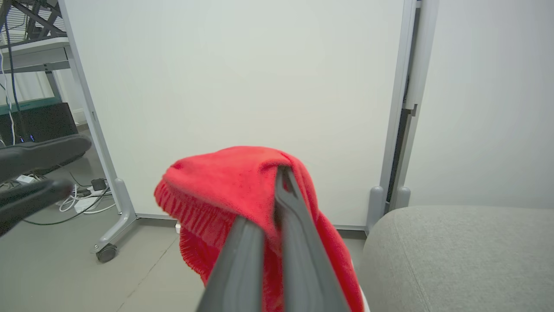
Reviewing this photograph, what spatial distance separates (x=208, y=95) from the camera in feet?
2.132

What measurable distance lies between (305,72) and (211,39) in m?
0.279

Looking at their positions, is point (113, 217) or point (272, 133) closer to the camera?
point (272, 133)

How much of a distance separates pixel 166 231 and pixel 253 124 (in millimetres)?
620

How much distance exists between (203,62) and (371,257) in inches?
25.56

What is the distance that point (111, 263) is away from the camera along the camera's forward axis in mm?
750

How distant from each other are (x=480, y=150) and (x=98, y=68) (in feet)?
3.952

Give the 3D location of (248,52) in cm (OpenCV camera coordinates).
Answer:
(-7.3, -28.5, 58.6)

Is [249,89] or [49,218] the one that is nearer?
[249,89]

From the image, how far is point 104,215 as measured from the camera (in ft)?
3.345

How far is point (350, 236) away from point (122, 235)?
941 millimetres

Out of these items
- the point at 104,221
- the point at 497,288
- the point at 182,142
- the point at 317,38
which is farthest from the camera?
the point at 104,221

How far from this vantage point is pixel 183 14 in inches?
22.53

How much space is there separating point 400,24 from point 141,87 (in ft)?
2.502

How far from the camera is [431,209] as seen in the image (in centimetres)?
41.2

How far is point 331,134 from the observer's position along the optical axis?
2.110ft

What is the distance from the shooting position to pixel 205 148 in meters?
0.722

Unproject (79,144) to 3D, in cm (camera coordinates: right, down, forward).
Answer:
(-10.7, -0.6, 11.3)

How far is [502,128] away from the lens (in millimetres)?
559

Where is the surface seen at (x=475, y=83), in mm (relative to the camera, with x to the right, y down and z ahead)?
(526, -187, 531)

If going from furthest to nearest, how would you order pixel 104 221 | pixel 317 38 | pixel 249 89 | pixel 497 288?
pixel 104 221, pixel 249 89, pixel 317 38, pixel 497 288

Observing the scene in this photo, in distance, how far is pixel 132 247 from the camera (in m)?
0.818

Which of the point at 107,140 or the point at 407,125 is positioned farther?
the point at 107,140
